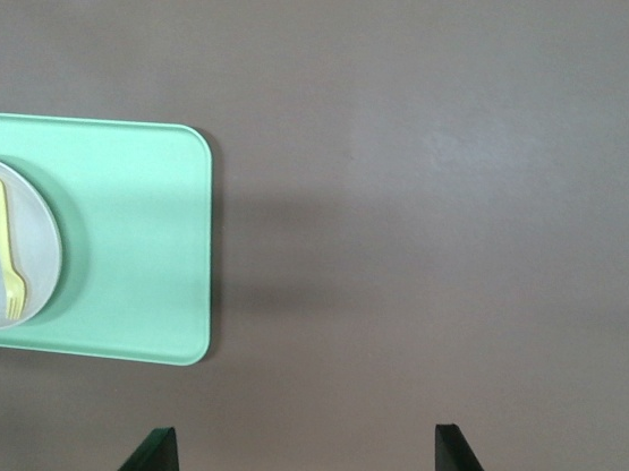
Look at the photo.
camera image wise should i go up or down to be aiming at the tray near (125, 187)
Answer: up
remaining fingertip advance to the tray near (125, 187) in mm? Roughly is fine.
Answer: 326
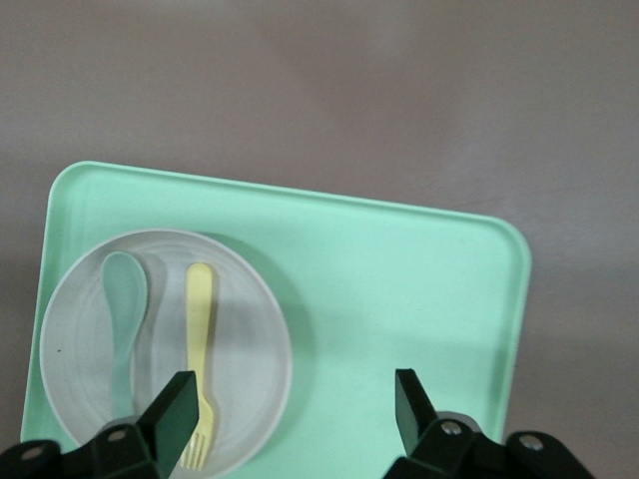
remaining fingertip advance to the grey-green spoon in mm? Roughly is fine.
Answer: 133
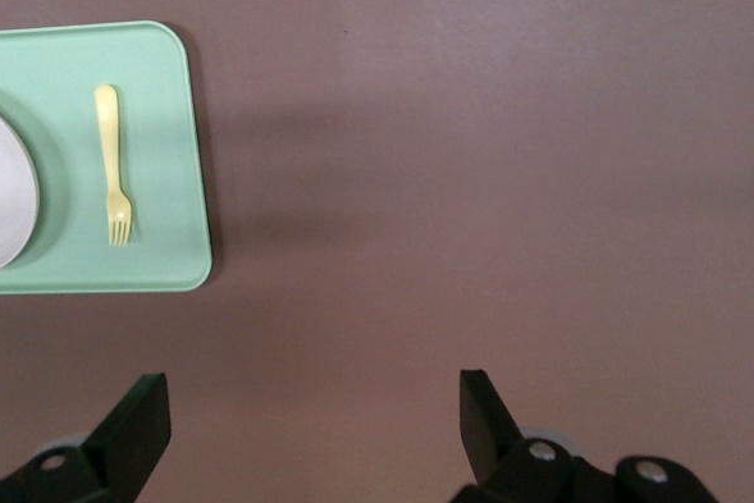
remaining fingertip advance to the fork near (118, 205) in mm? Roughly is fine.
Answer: 339
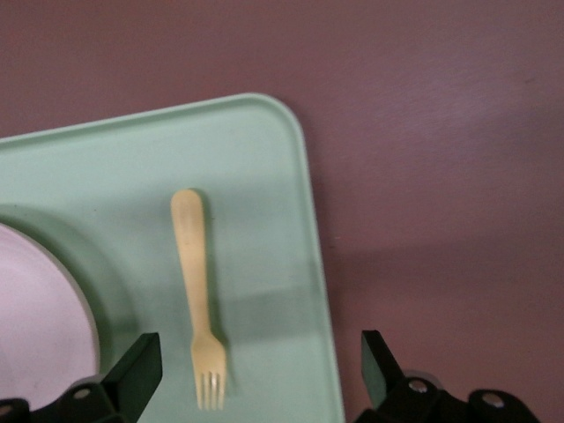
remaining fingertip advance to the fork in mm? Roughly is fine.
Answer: 84
